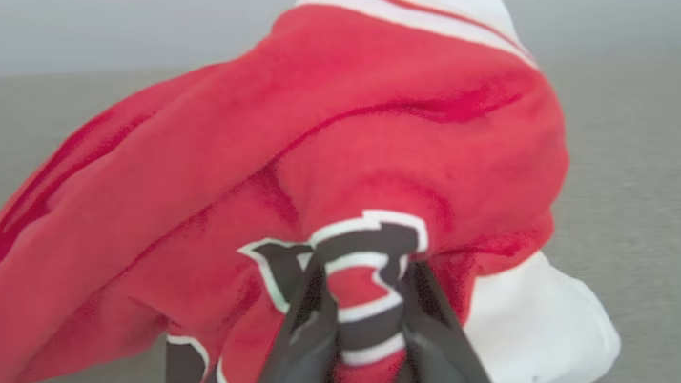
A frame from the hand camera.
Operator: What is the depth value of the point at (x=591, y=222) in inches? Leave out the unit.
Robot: 11.4
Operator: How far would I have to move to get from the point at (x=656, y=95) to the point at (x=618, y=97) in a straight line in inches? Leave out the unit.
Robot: 1.4
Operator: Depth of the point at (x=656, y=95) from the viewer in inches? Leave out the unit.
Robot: 14.1
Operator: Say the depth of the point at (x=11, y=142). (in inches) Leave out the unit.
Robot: 10.9
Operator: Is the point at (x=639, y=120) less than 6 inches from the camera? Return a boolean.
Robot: False
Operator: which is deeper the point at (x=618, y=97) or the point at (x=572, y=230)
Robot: point at (x=618, y=97)
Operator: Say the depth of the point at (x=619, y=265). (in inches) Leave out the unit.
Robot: 10.9
